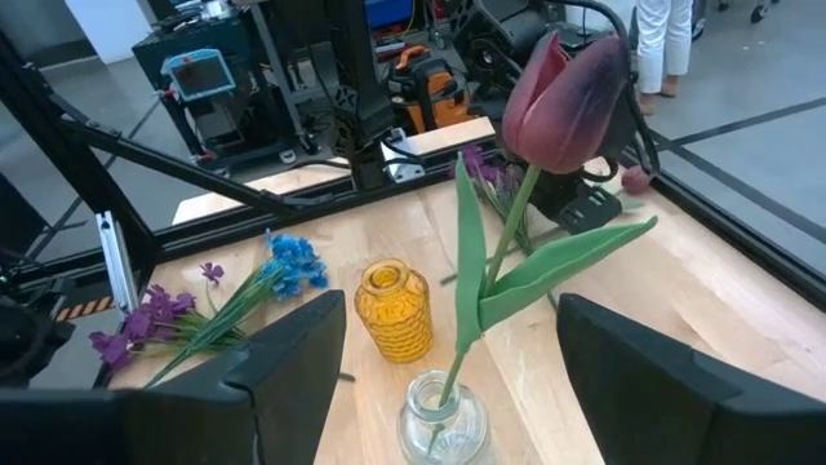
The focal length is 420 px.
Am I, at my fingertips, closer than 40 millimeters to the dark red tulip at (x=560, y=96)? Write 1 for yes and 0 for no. 0
